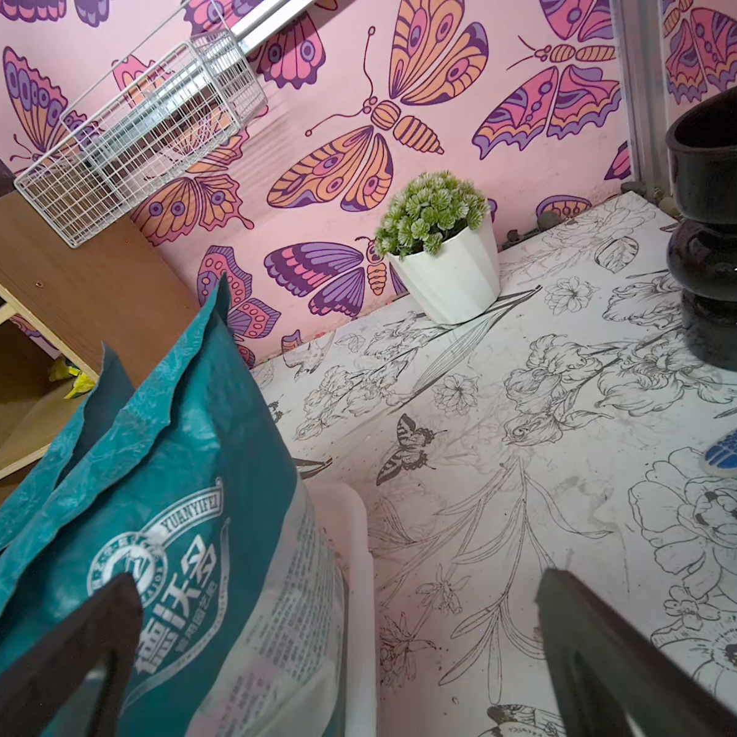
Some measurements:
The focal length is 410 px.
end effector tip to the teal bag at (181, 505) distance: 0.078 m
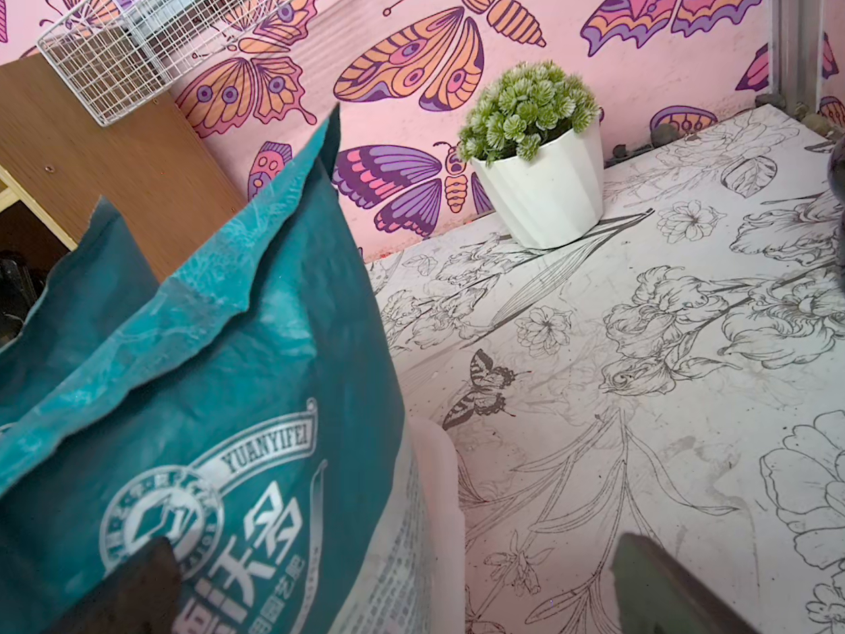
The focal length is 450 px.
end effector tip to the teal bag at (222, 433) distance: 0.046 m
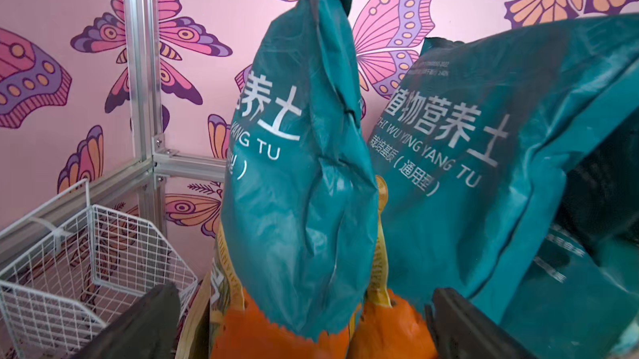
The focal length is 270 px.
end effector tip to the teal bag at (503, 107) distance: 0.147 m
